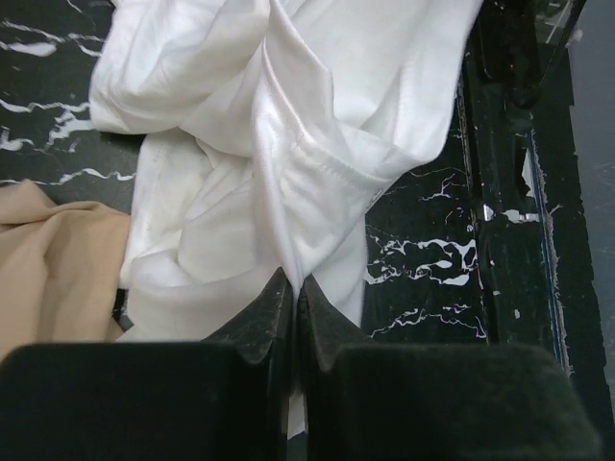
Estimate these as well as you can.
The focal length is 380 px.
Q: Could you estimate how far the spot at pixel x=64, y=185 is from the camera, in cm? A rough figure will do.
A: That's 25 cm.
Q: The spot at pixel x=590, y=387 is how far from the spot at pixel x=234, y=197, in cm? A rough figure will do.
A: Around 38 cm.
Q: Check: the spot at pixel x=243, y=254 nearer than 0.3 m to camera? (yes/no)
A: Yes
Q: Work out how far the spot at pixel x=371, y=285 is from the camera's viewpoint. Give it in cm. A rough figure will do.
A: I'd say 30 cm.
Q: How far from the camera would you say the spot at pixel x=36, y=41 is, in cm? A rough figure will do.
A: 25 cm.
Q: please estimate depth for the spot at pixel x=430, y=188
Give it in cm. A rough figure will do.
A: About 33 cm from the camera.
